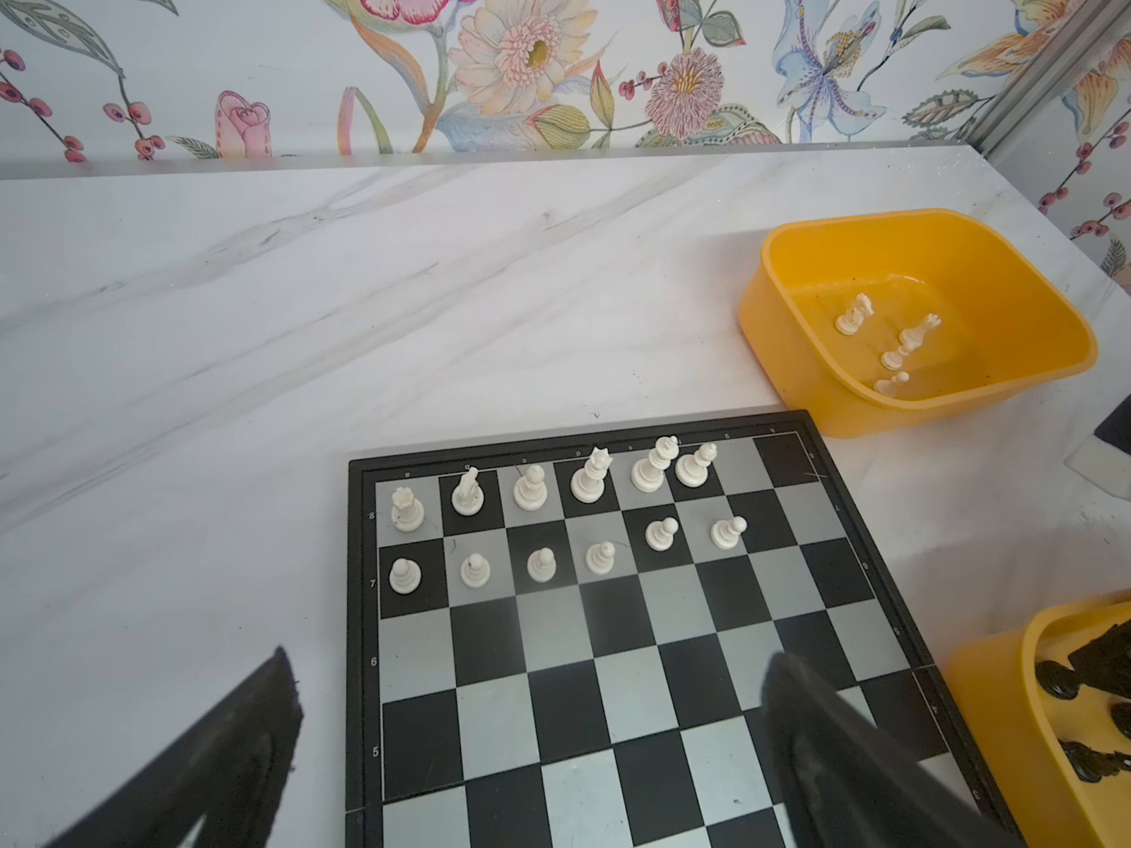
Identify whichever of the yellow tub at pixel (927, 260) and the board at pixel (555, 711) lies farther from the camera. The yellow tub.
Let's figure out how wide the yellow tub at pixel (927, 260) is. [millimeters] 249 mm.
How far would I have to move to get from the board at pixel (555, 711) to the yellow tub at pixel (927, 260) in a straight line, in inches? 19 in.
